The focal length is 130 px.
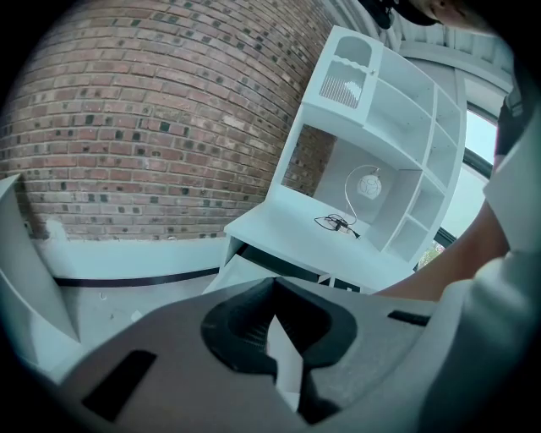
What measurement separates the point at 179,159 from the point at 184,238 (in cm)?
49.2

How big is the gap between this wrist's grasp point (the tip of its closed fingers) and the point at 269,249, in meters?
0.196

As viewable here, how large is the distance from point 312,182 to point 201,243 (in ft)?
3.759

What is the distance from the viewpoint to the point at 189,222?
2.340 ft

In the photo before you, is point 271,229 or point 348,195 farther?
point 348,195

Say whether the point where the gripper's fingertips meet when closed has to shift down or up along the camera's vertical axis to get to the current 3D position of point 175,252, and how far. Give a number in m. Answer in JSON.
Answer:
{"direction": "down", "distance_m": 0.193}

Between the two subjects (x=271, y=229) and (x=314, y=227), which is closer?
(x=271, y=229)

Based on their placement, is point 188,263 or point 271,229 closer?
point 271,229

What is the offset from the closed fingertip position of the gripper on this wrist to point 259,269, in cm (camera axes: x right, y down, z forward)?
(-4.6, 11.8, 27.9)

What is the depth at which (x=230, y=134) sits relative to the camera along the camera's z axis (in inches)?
23.74

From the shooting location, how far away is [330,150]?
1.182 m

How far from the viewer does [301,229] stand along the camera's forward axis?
491 mm

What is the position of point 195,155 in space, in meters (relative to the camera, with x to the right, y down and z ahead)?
(-0.384, -0.307, 0.555)

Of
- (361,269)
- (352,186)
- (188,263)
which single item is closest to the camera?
(361,269)

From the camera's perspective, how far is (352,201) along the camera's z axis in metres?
1.015

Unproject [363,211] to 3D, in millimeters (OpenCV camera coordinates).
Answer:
(723, -32, 876)

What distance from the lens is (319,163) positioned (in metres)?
1.182

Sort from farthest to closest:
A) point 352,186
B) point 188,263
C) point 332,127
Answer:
point 352,186 > point 188,263 > point 332,127

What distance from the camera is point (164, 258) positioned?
68.4 cm

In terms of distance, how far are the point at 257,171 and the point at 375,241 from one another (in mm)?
893

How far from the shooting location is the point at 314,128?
3.008ft

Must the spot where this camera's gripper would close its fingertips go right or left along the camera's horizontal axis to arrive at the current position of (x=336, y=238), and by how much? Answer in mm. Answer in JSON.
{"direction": "right", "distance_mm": 288}

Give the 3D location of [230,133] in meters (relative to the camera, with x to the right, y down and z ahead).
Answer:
(-0.222, -0.444, 0.598)

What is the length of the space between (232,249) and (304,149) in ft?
3.145

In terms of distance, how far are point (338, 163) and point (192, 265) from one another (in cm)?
163.4

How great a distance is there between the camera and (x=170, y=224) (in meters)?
0.637

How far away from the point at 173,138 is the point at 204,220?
1.654 ft
